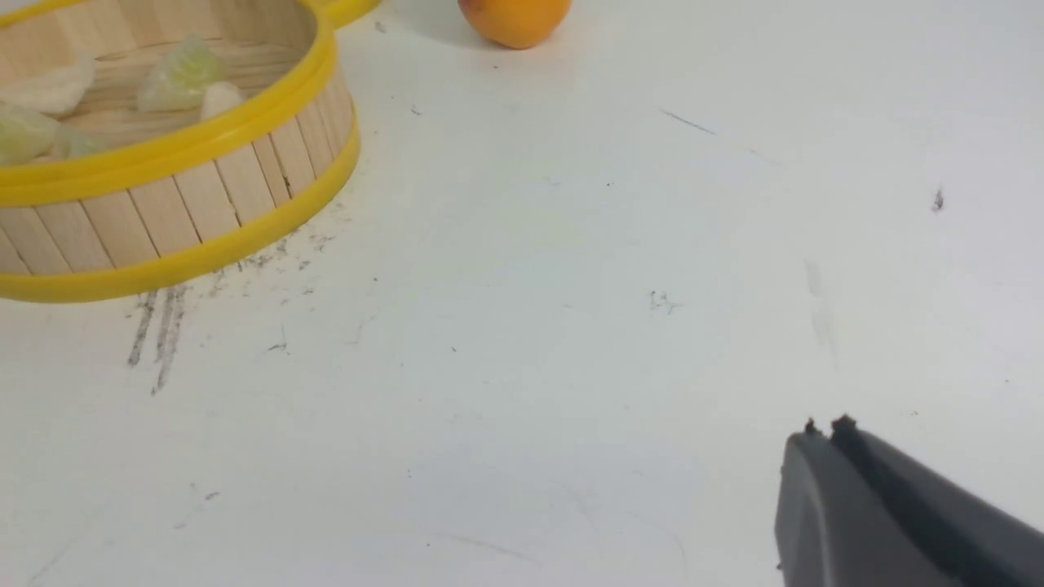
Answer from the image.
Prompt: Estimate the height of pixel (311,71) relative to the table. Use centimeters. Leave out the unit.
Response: 6.5

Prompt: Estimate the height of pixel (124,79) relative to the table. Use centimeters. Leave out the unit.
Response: 3.1

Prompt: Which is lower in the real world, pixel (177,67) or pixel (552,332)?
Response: pixel (552,332)

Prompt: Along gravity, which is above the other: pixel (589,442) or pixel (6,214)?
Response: pixel (6,214)

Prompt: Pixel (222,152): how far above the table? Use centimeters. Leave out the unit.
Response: 5.4

